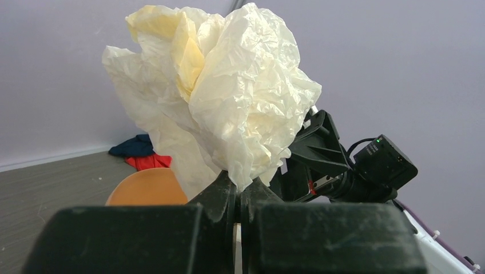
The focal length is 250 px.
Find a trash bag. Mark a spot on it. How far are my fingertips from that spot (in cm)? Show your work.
Where the fingertips would meet: at (238, 168), depth ≈ 14.9 cm
Trash bag: at (216, 91), depth ≈ 10.6 cm
Forward = object depth - fingertip depth = 10.6 - 14.9 = -4.3 cm
Right of the fingertips ≈ -0.9 cm
Down from the fingertips ≈ -3.8 cm
Straight-line distance = √(forward² + right² + down²) = √((-4.3)² + (-0.9)² + (-3.8)²) = 5.8 cm
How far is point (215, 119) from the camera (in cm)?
10.2
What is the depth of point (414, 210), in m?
0.672
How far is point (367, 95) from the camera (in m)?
0.690
